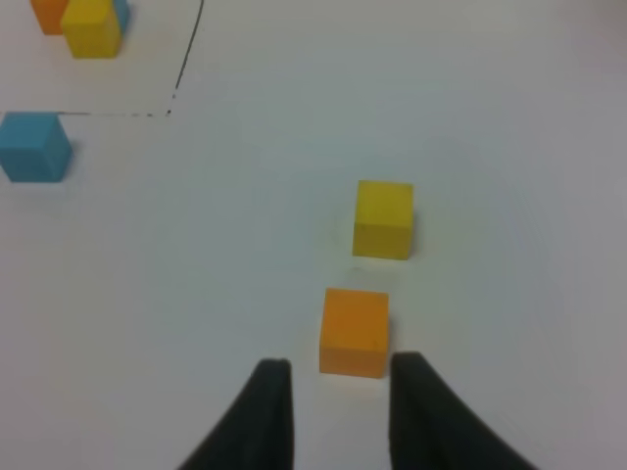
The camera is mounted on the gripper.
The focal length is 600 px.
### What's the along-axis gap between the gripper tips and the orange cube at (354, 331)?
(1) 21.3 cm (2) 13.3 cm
(1) 21.3 cm

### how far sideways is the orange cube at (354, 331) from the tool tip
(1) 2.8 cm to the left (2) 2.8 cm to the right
(2) 2.8 cm to the right

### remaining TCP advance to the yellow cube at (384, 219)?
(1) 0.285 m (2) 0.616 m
(1) 0.285 m

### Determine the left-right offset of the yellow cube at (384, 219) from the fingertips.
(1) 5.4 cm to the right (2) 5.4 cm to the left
(1) 5.4 cm to the right

